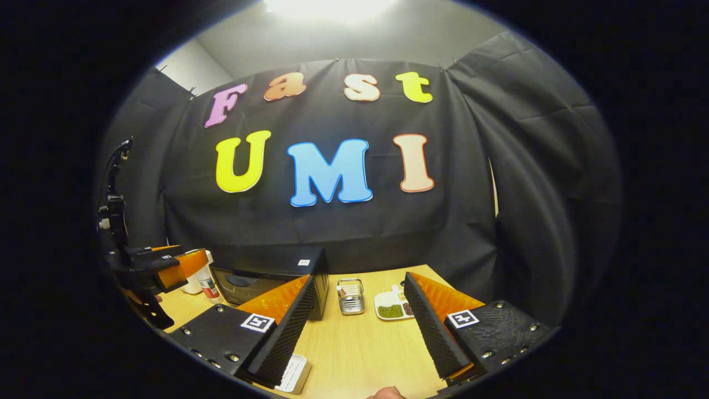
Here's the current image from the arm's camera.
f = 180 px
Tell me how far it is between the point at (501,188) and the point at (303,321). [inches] 35.5in
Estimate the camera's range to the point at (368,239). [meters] 0.722m
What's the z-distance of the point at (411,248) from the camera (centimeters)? 72.9cm
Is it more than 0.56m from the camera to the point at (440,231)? yep
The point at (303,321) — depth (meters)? 0.093m
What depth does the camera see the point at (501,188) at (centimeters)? 62.1cm
